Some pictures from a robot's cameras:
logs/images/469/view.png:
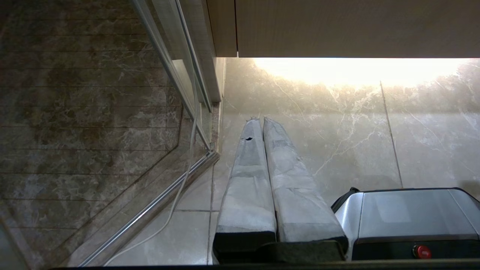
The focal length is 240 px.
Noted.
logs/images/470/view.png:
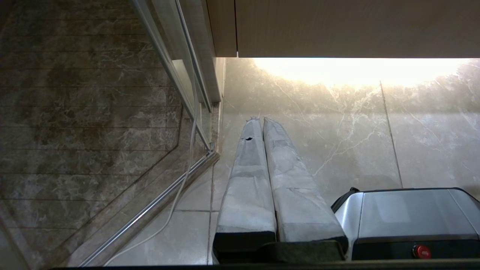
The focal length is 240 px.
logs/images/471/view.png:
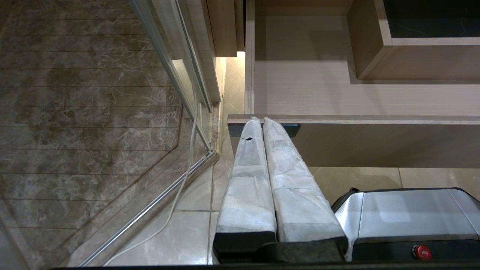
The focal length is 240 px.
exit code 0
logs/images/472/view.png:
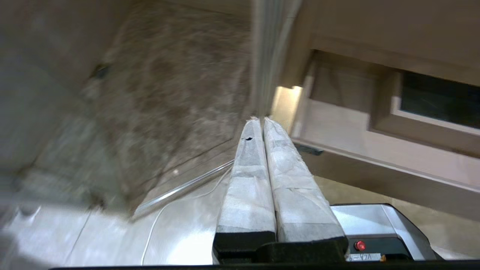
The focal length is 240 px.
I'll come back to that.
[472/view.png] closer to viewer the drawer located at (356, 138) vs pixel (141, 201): The drawer located at (356, 138).
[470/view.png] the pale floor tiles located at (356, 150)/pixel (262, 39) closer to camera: Pixel (262, 39).
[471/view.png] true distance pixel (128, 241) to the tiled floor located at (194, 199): 8.5 inches.
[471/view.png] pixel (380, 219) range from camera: 19.5 inches.
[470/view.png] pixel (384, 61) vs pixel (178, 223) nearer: Pixel (178, 223).
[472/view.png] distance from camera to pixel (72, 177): 40.9 inches.
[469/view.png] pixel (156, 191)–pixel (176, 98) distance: 12.9 inches.
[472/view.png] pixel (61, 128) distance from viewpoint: 44.2 inches.
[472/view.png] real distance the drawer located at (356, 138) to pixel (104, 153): 39.6 inches.
